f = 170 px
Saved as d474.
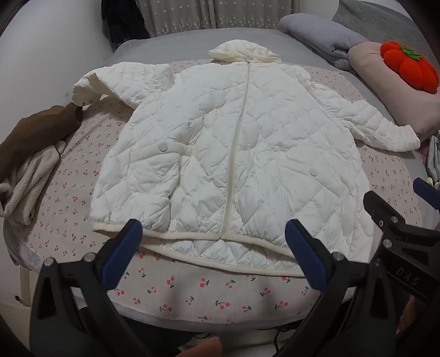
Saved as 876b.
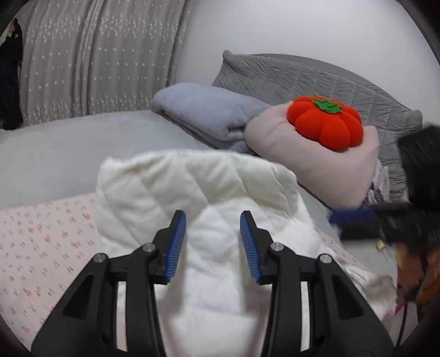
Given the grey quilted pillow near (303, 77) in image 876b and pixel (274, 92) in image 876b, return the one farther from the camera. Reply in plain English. pixel (274, 92) in image 876b
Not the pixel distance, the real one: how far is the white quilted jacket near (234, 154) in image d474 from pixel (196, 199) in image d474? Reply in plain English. It comes to 8.7 cm.
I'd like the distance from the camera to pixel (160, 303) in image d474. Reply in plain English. About 17.3 cm from the camera.
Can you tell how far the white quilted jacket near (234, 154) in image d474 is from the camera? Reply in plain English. Around 24.9 cm.
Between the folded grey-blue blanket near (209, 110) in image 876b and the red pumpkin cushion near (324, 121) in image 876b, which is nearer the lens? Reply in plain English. Pretty sure it's the red pumpkin cushion.
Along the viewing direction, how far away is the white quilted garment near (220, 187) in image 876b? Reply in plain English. The camera is 14.5 cm from the white quilted garment near (220, 187) in image 876b.
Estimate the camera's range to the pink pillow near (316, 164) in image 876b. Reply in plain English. Its depth is about 51.3 cm.
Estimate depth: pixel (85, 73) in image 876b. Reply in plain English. Pixel (85, 73) in image 876b sits about 107.5 cm away.
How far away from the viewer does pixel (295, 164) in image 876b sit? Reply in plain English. That's 58.1 cm.
